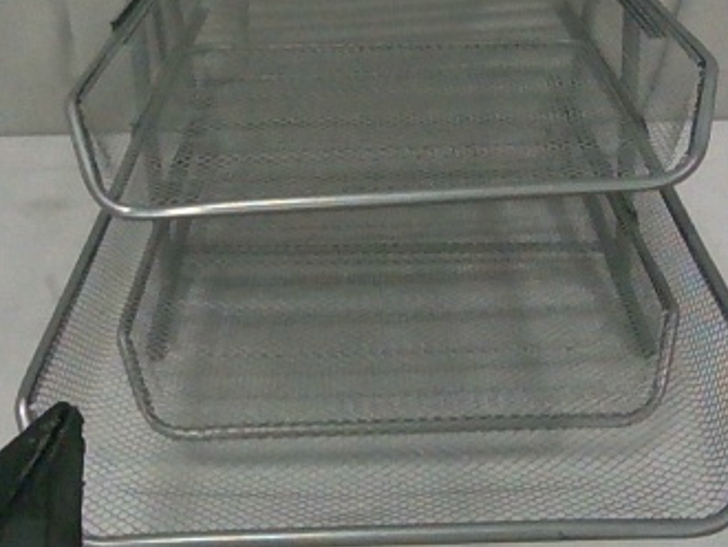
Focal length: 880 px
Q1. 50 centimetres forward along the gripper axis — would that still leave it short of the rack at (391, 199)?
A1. No

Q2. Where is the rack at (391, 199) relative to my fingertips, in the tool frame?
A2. Right 1.2 centimetres, then down 9.5 centimetres, then forward 21.7 centimetres

